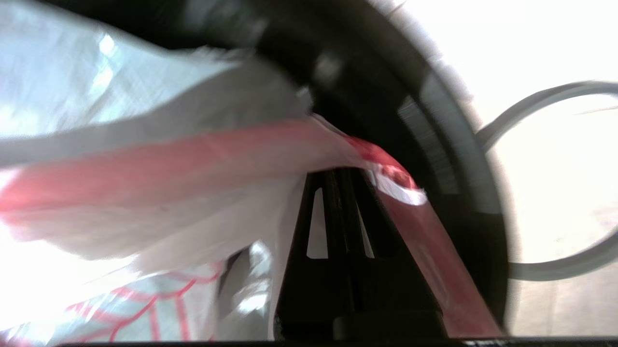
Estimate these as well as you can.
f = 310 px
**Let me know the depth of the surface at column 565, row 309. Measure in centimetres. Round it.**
45 cm

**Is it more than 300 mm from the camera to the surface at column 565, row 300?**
yes

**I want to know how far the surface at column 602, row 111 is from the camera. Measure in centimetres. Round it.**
32 cm

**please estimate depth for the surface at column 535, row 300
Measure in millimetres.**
446 mm

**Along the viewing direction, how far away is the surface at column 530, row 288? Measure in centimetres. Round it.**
44 cm

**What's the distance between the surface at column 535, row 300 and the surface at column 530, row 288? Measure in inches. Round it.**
1 in

